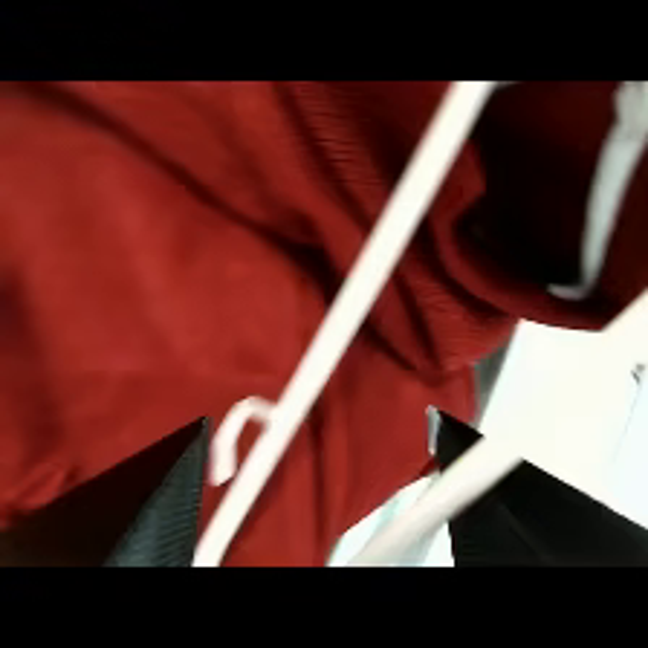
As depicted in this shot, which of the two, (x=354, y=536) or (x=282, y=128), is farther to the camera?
(x=354, y=536)

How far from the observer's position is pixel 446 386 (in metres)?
0.273

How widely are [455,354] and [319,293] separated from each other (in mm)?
51

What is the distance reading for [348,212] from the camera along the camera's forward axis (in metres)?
0.220

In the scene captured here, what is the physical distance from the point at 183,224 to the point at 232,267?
2.1 centimetres

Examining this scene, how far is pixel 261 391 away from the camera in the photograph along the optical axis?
9.16 inches

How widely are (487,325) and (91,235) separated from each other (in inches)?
5.23

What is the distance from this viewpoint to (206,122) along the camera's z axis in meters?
0.215

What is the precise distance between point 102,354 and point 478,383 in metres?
0.179

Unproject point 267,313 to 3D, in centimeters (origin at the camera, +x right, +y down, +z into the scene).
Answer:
(-1.2, -0.7, 23.4)

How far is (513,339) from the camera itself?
1.091 ft

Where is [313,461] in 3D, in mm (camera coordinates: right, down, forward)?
(4, 44, 244)

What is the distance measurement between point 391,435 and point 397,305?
54 millimetres

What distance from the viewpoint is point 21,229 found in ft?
0.696

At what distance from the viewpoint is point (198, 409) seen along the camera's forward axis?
227mm

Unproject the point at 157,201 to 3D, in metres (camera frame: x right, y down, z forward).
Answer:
(-0.046, -0.043, 0.222)

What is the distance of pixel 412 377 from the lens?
0.860 feet

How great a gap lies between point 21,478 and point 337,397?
0.108 metres

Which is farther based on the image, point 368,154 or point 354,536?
point 354,536

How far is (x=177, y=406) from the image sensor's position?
0.740 feet
